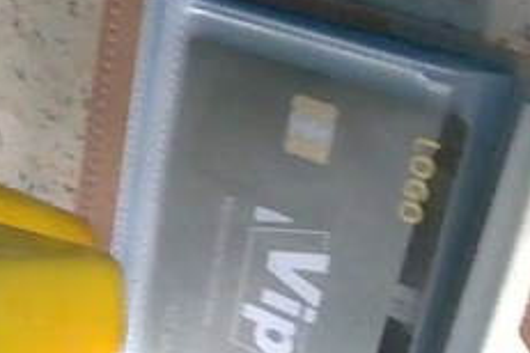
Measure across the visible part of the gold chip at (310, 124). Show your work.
Actual size: about 1.1 cm
Edges: (304, 158), (316, 100)
Size in the image = sqrt((316 - 304)^2 + (158 - 100)^2) = 59 px
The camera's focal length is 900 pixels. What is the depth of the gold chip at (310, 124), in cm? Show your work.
Depth = focal length * actual size / size in the image = 900 * 1.1 / 59 = 16.8 cm
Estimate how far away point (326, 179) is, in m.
0.160
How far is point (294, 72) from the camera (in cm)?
15.8
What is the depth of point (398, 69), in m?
0.150
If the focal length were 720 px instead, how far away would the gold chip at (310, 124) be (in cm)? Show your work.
Depth = focal length * actual size / size in the image = 720 * 1.1 / 59 = 13.4 cm
